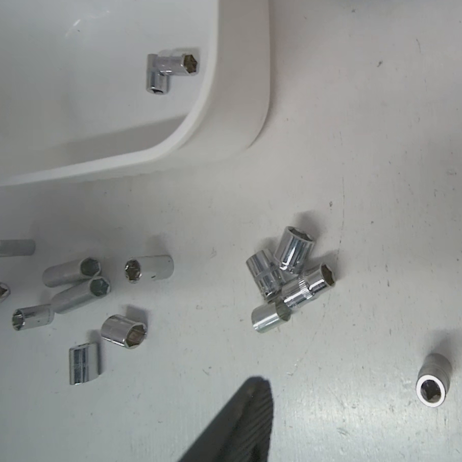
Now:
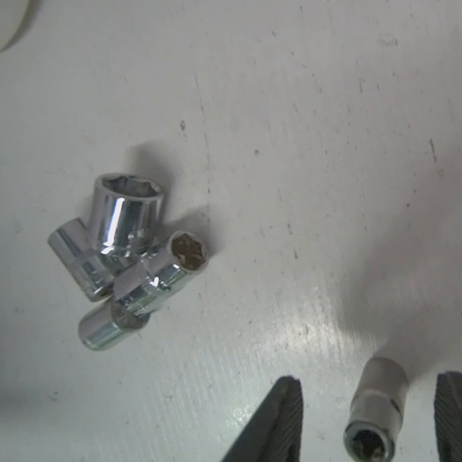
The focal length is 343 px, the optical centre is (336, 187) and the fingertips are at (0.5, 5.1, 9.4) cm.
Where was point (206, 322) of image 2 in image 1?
[325, 323]
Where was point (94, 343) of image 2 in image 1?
[258, 327]
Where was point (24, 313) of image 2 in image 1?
[201, 309]
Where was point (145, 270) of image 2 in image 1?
[303, 282]
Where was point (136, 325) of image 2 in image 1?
[285, 319]
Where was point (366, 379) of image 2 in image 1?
[425, 367]
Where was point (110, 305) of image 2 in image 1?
[274, 303]
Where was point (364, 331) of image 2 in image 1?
[426, 336]
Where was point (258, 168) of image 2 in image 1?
[371, 231]
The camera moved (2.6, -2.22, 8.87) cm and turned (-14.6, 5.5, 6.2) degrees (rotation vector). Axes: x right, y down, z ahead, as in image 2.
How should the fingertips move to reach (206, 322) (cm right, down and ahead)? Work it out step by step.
In image 1: (325, 323)
Lens distortion: small
With the camera's turn undone = (325, 323) rotated by (14.6, -5.5, -6.2) degrees = (303, 232)
Parallax in x = 303 - 206 = 97 px
Pixels from centre = 303 - 336 = -33 px
Depth = (focal length × move right - pixels from centre × move ahead) / parallax = (343 × 2.6 - (-33) × 8.87) / 97 = (891.8 - (-292.71)) / 97 = 1184.51 / 97 = 12.2 cm
Right of the camera ≈ -4.6 cm
Down from the camera ≈ 4.5 cm
Offset = (right, down, depth) - fingertips = (-4.6, 4.5, 12.2) - (0.5, 5.1, 9.4) = (-5.1, -0.6, 2.8) cm
Is that point where the fingertips would close? no
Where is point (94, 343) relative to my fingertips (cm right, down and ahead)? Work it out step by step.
In image 1: (258, 327)
Lens distortion: small
With the camera's turn undone = (258, 327) rotated by (14.6, -5.5, -6.2) degrees = (240, 244)
Parallax in x = 240 - 94 = 146 px
Pixels from centre = 240 - 336 = -96 px
Depth = (focal length × move right - pixels from centre × move ahead) / parallax = (343 × 2.6 - (-96) × 8.87) / 146 = (891.8 - (-851.52)) / 146 = 1743.32 / 146 = 11.9 cm
Right of the camera ≈ -8.5 cm
Down from the camera ≈ 5.1 cm
Offset = (right, down, depth) - fingertips = (-8.5, 5.1, 11.9) - (0.5, 5.1, 9.4) = (-9.0, 0.0, 2.5) cm
Is that point where the fingertips would close? no
